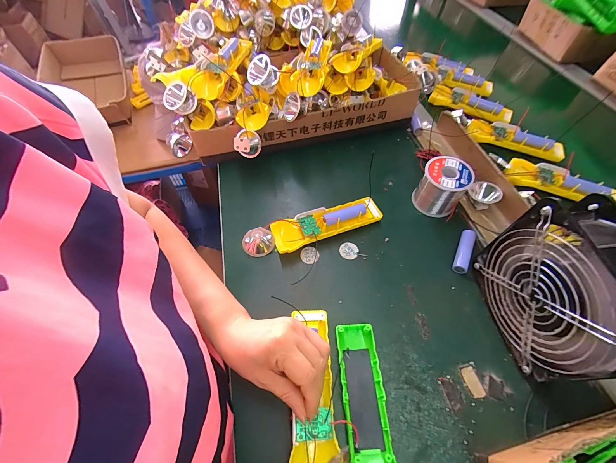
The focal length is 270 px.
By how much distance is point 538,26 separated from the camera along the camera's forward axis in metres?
0.70

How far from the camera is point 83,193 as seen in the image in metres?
0.18

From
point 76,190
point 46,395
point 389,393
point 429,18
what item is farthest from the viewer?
point 429,18

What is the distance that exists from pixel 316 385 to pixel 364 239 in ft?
0.72

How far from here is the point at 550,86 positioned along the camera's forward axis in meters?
0.70

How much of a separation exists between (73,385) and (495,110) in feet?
2.36

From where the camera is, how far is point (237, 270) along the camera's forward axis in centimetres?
38.4

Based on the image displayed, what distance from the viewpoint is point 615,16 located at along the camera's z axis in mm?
596

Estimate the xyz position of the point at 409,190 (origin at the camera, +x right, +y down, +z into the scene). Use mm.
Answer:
(171, -69, 454)

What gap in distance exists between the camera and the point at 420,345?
12.61 inches

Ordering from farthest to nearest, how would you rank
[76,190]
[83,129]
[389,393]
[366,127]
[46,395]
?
1. [366,127]
2. [389,393]
3. [83,129]
4. [76,190]
5. [46,395]

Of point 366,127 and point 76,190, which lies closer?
point 76,190

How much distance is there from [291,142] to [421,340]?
37.7 centimetres

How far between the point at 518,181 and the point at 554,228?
0.24 m

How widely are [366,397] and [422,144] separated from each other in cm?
44.0

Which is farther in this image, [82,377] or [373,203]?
[373,203]

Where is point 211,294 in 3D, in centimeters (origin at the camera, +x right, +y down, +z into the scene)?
(-10.7, 7.0, 29.9)

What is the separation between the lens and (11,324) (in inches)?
4.59

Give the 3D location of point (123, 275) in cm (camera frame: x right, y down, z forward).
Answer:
(-13.1, 3.1, 19.1)

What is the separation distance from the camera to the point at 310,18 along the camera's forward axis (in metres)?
0.56

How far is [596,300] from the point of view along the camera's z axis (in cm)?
21.6

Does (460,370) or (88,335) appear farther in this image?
(460,370)

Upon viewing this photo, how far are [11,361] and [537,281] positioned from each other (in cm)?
38.4
